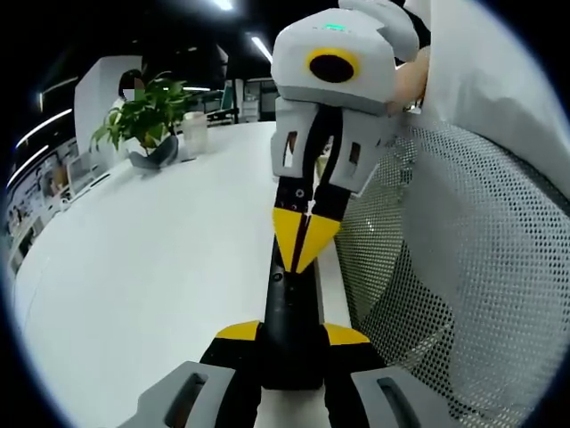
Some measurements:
Query: Which sits closer to the camera, pixel [286, 257] or pixel [215, 80], in this frame?
Result: pixel [286, 257]
Query: Camera-to-pixel [385, 164] range? Use centimeters. Leave out the unit.
Result: 20.5
Query: State how much farther from the camera pixel [264, 157] is than pixel [240, 264]. Use centimeters. Leave out the unit.
Result: 27.8
Query: what depth is pixel [322, 218] at
Use centimeters. Leave out the unit.
Result: 11.8
Query: the camera and pixel [219, 343] less than 3 cm apart?
Result: No.
Query: Could you work out the distance between pixel [264, 157] and pixel [385, 164]? Use centimeters. Leave out the unit.
Result: 33.1
